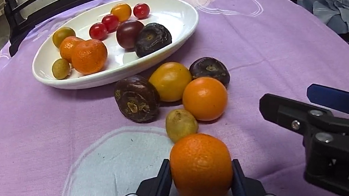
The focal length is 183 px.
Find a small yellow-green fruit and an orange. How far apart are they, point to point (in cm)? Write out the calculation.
Small yellow-green fruit: pixel (181, 125), depth ≈ 13.4 cm
Orange: pixel (205, 98), depth ≈ 14.4 cm
Gap across the image ≈ 2.7 cm
Depth gap = 14.4 - 13.4 = 1.0 cm
Distance = sqrt(gap across the image^2 + depth gap^2) = sqrt(2.7^2 + 1.0^2) = 2.9 cm
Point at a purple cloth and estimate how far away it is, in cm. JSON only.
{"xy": [277, 43], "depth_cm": 24.7}
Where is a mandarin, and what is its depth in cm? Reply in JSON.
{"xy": [201, 168], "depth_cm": 9.8}
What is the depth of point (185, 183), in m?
0.100
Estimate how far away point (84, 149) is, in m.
0.141
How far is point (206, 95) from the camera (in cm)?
14.4
